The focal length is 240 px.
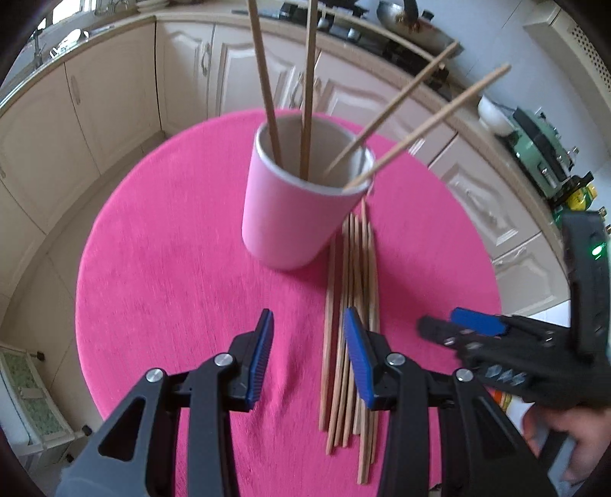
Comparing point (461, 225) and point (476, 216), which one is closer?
point (461, 225)

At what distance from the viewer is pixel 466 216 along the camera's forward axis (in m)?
0.344

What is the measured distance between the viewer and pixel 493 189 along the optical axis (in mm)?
459

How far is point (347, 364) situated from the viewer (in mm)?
179

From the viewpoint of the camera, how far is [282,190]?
120 mm

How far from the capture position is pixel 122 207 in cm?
18.2

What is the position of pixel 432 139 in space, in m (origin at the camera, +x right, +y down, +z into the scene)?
(0.311, -0.287, 0.471)

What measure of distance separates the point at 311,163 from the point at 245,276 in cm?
10.5

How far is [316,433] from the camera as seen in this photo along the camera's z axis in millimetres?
152

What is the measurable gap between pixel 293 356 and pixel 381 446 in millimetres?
126

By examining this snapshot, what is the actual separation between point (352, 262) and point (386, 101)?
0.472 meters

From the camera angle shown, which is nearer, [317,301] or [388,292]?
[317,301]

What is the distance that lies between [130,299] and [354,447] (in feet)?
0.754

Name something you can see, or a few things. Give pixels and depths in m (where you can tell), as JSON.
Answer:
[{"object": "wok", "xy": [417, 26]}, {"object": "green appliance", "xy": [535, 141]}, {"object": "pink cup", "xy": [298, 213], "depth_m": 0.133}, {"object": "pink cloth", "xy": [172, 267], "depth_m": 0.177}]

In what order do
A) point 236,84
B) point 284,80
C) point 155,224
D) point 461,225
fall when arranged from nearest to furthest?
point 155,224, point 461,225, point 284,80, point 236,84

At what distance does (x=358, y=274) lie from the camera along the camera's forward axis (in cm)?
21.9

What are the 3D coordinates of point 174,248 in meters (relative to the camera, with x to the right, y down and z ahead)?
(-0.116, -0.007, 0.184)

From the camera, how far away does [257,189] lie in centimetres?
13.5
